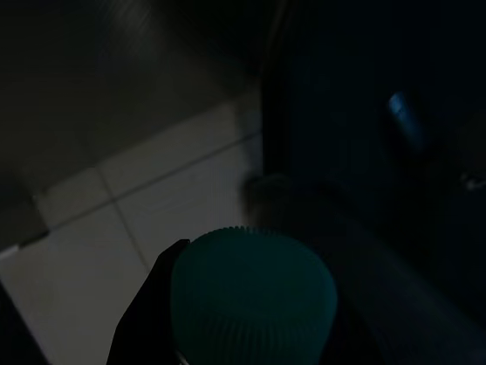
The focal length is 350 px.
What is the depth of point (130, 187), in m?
0.672
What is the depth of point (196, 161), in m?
0.656
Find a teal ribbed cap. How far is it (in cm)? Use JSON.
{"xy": [254, 300], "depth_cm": 6.5}
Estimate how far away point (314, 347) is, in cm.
6.4
